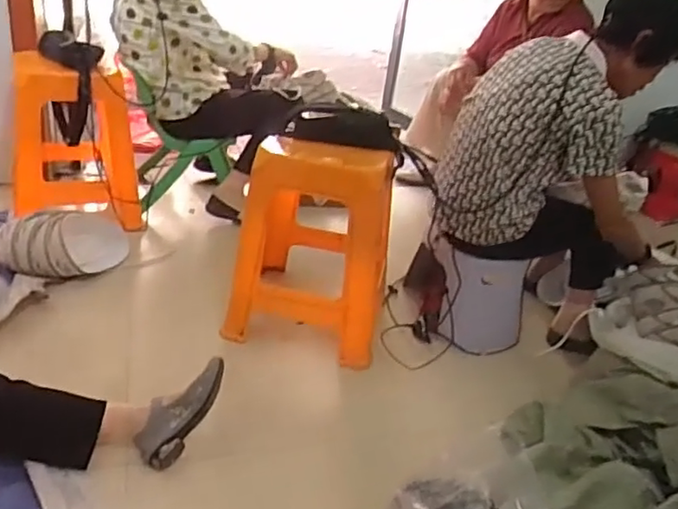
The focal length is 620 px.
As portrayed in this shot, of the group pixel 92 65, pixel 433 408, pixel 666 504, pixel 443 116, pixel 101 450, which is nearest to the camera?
pixel 666 504

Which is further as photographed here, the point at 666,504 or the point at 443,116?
the point at 443,116

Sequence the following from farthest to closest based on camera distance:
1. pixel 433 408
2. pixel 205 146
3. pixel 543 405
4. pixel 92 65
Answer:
pixel 205 146, pixel 92 65, pixel 433 408, pixel 543 405

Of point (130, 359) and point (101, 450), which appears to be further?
point (130, 359)

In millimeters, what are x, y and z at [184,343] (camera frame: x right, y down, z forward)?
(-386, 221, 1545)

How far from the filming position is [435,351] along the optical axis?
5.100 ft

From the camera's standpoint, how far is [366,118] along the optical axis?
1555mm

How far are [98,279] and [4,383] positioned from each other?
0.647 m

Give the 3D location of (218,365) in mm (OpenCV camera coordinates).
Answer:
(-233, 215, 1198)

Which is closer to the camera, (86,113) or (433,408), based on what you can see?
(433,408)

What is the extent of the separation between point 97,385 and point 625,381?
1109 millimetres

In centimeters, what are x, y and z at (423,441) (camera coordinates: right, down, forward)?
(19.8, 44.0, 148.2)

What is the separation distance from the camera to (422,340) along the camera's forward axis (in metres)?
1.621

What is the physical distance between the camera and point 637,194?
1583mm

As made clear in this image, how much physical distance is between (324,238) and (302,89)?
2.158 feet

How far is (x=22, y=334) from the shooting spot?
4.682 feet

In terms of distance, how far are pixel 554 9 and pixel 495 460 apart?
5.903 ft

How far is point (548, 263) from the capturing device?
1.823 m

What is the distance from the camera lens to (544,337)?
1.703 metres

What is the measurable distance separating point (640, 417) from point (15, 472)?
1.170 m

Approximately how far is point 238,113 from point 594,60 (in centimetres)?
106.4

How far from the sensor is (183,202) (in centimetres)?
250.6

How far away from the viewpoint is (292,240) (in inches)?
71.98
